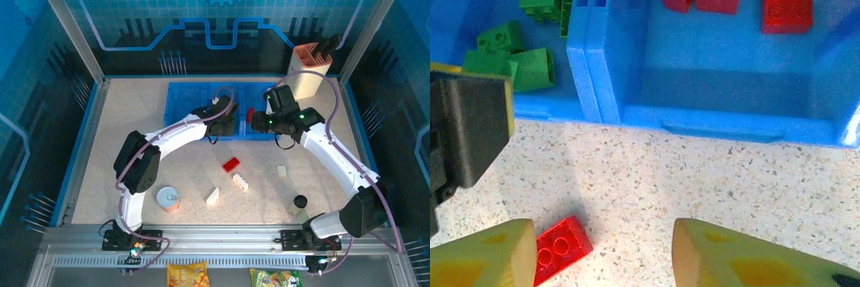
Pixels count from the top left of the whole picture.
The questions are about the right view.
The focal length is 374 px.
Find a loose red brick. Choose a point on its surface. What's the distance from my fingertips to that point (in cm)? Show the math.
Where the fingertips would meet: at (603, 237), depth ≈ 9.3 cm
Loose red brick: at (561, 248), depth ≈ 28.4 cm
Ahead = object depth − fingertip depth = 28.4 − 9.3 = 19.1 cm
Right of the fingertips ≈ -2.9 cm
Down from the fingertips ≈ 7.9 cm
Total distance = √(ahead² + right² + down²) = √(19.1² + (-2.9)² + 7.9²) = 20.9 cm
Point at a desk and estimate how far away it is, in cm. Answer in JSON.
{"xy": [721, 172], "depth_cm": 28.1}
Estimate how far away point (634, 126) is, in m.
0.248
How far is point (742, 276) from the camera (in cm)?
7.1
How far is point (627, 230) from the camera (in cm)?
29.4
